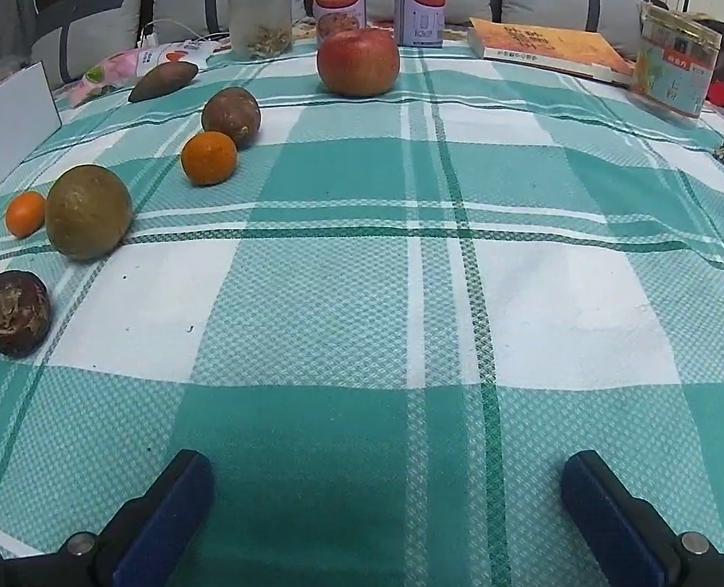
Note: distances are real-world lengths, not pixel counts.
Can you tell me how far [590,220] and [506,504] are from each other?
15.2cm

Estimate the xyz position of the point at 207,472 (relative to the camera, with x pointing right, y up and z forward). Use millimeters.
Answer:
(-43, -48, 101)

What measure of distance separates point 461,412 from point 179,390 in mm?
92

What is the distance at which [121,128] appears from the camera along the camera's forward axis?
32.4cm

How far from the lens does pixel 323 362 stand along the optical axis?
5.23 inches

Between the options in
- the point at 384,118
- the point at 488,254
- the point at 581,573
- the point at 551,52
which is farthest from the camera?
the point at 551,52

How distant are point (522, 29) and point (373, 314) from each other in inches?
21.21

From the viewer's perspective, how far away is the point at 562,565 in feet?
0.267

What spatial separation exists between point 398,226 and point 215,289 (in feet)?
0.273

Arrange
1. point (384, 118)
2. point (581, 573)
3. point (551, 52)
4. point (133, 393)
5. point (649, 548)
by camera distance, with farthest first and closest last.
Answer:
point (551, 52) > point (384, 118) > point (133, 393) > point (581, 573) > point (649, 548)

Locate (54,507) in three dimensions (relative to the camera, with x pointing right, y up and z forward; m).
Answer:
(-0.104, -0.067, 0.095)

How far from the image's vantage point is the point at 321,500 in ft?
0.330

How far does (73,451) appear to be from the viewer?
0.359 feet

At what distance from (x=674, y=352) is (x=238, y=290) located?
174mm

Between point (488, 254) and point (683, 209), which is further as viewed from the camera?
point (683, 209)

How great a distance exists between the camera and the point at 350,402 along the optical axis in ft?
0.400

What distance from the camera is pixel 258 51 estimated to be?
1.523ft

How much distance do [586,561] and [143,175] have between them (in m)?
0.302

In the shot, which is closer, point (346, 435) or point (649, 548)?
point (649, 548)

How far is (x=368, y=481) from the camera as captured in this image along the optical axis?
0.104 m

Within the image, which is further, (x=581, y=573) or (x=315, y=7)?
(x=315, y=7)

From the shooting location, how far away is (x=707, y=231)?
18.4 centimetres

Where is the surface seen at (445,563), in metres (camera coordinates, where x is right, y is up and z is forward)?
(0.020, -0.068, 0.086)
